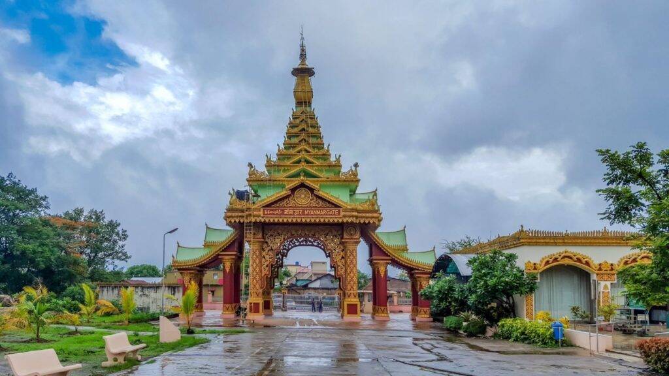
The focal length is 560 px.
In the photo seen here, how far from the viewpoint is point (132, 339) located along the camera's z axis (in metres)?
19.2

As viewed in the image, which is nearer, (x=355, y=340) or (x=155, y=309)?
(x=355, y=340)

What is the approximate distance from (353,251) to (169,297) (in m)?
12.1

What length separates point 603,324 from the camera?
21109 mm

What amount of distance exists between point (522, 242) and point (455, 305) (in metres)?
4.83

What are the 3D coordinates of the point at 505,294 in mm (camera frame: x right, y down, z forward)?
(6991, 4328, 22641)

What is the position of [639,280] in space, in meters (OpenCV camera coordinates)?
(7.72, 2.34, 14.03)

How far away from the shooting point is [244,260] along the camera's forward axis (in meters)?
34.9

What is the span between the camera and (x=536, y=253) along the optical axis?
76.9 feet

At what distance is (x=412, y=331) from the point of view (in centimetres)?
2558

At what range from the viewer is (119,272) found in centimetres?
6034

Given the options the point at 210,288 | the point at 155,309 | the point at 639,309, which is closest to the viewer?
the point at 639,309

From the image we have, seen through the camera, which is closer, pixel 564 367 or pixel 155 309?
pixel 564 367

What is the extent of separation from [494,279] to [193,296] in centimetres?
1215

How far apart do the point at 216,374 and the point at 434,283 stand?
16638mm

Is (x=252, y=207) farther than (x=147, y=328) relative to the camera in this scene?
Yes

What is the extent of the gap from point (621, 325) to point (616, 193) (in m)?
7.00

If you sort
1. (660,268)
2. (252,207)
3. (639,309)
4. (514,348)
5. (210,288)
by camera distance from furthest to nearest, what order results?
1. (210,288)
2. (252,207)
3. (639,309)
4. (514,348)
5. (660,268)

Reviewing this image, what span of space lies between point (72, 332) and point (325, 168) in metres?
19.4

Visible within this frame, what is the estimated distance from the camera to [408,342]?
20.7 m

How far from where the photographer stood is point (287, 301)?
180ft

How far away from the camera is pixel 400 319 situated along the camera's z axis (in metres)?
34.8

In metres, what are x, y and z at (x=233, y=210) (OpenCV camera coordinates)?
(-5.95, 1.33, 32.75)
